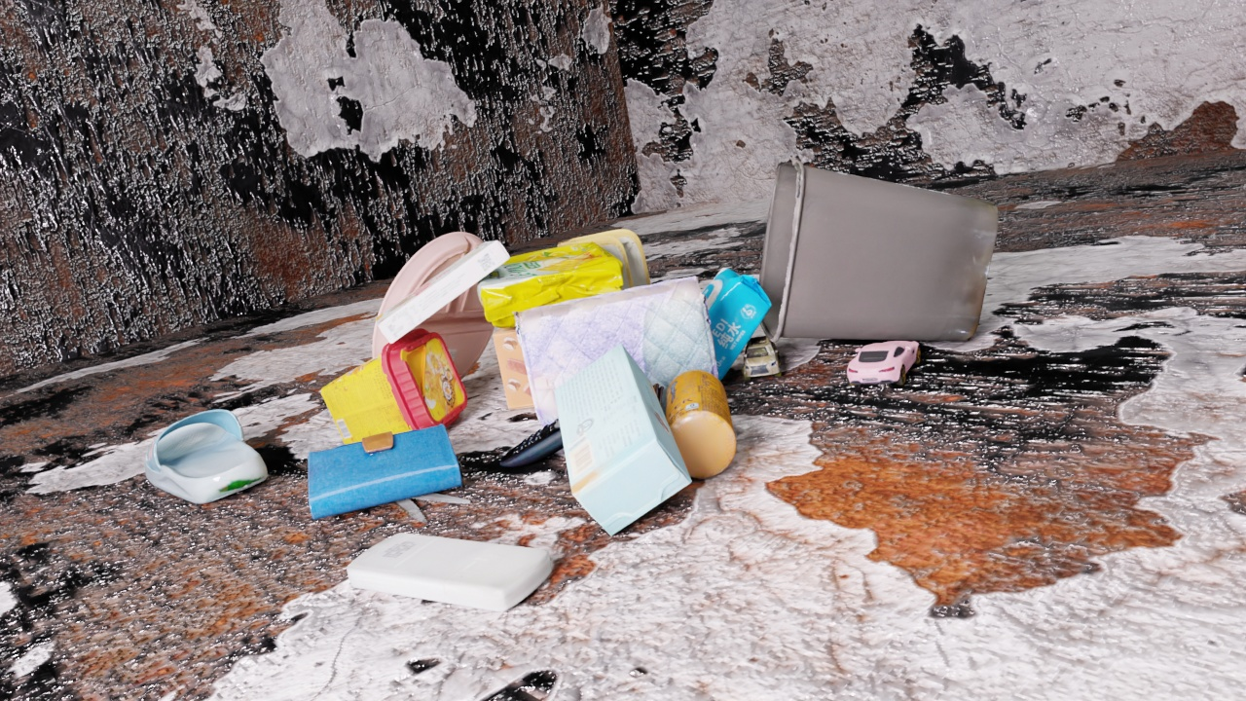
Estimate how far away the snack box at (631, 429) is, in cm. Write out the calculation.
Opposite edges: (569, 377), (655, 507)
True span ≈ 12.4 cm
Span in the image = sqrt((655 - 569)^2 + (507 - 377)^2) = 156 px
Focal length ≈ 890 px
Distance from the camera = focal length * true span / span in the image = 890 * 12.4 / 156 = 70.7 cm
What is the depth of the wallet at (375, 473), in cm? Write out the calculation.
Opposite edges: (308, 486), (455, 454)
True span ≈ 13.8 cm
Span in the image = sqrt((455 - 308)^2 + (486 - 454)^2) = 150 px
Distance from the camera = focal length * true span / span in the image = 890 * 13.8 / 150 = 81.9 cm
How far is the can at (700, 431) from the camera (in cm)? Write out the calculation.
Opposite edges: (688, 370), (712, 476)
True span ≈ 9.5 cm
Span in the image = sqrt((712 - 688)^2 + (476 - 370)^2) = 109 px
Distance from the camera = focal length * true span / span in the image = 890 * 9.5 / 109 = 77.6 cm
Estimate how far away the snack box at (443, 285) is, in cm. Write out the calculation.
Opposite edges: (381, 334), (503, 245)
True span ≈ 16.6 cm
Span in the image = sqrt((503 - 381)^2 + (334 - 245)^2) = 151 px
Distance from the camera = focal length * true span / span in the image = 890 * 16.6 / 151 = 97.8 cm
